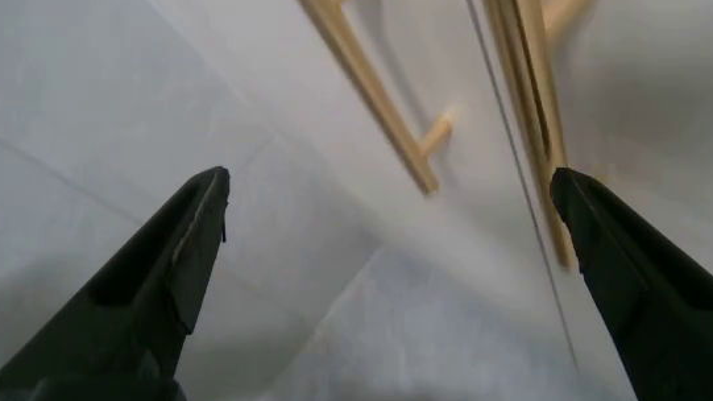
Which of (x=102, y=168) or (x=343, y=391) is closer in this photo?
(x=102, y=168)

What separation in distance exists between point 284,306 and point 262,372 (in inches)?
5.41

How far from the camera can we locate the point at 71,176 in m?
0.474

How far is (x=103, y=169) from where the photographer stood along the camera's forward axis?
490 millimetres

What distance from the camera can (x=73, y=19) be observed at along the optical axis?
41.5 centimetres

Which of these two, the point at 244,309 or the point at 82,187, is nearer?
the point at 82,187

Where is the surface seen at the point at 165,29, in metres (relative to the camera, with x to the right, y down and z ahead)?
(-0.208, -0.186, 0.468)

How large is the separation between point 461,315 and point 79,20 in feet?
2.187

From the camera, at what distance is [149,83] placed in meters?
0.480

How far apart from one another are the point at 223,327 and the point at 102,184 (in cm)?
30.6

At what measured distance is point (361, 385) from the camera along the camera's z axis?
0.793 m

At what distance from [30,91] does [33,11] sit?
76mm

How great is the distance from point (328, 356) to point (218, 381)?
0.204 meters

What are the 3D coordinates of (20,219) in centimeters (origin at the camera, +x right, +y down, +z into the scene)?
(-35.7, 2.0, 46.2)

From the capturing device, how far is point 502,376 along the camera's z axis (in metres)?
0.670

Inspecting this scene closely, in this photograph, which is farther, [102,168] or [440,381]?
[440,381]

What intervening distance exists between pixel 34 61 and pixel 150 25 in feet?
0.370

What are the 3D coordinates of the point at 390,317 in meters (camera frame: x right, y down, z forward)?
(0.064, 0.218, 0.816)

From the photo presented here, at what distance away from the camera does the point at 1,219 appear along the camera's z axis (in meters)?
0.452

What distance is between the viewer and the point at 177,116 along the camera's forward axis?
513mm

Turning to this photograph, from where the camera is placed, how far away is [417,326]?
2.561ft
